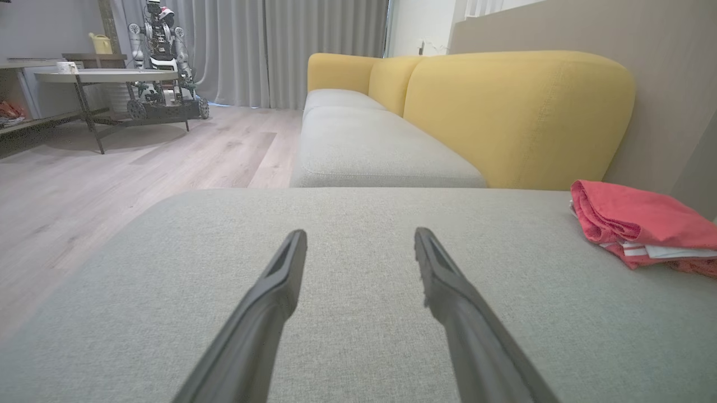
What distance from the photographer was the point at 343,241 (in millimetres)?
353

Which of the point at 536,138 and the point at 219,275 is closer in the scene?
the point at 219,275

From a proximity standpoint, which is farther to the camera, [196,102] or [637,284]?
[196,102]

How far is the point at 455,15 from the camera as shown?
166.4 centimetres

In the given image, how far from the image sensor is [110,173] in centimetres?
139.2

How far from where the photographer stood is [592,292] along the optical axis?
30.5 cm

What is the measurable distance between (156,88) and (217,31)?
124.3cm

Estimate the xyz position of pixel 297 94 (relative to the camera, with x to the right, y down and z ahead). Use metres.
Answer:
(-0.797, -1.557, 3.577)

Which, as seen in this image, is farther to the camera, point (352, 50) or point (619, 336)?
point (352, 50)

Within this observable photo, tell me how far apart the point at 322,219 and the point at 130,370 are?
0.855 ft

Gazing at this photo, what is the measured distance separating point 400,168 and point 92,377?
2.225 feet

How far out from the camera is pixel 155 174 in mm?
1412

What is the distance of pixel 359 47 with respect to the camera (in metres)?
3.40

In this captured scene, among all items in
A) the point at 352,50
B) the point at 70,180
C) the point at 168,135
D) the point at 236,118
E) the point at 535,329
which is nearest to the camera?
the point at 535,329

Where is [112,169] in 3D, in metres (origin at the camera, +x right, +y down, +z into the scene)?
(-1.329, -0.235, 1.432)

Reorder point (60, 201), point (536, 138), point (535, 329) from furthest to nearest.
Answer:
1. point (60, 201)
2. point (536, 138)
3. point (535, 329)

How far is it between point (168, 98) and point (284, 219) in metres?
2.82

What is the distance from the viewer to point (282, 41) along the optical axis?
3268mm

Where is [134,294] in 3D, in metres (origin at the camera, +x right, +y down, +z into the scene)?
(-0.225, 0.081, 0.267)

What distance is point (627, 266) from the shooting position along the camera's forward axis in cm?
35.0

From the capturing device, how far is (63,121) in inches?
83.79

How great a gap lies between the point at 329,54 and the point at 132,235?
286.6cm

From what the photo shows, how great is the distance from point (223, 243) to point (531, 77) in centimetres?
80.9
